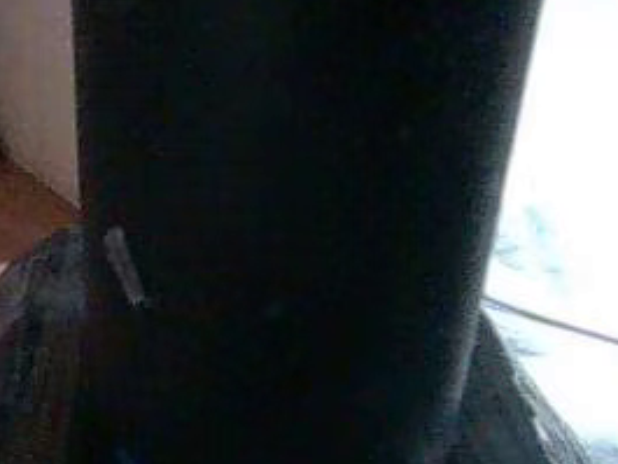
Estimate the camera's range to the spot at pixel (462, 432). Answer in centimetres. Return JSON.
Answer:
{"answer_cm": 6.8}
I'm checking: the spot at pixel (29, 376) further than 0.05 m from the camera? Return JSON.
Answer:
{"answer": true}
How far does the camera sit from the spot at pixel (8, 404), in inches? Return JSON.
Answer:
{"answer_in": 2.5}
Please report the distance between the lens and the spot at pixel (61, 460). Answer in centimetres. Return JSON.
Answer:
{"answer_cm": 5.9}
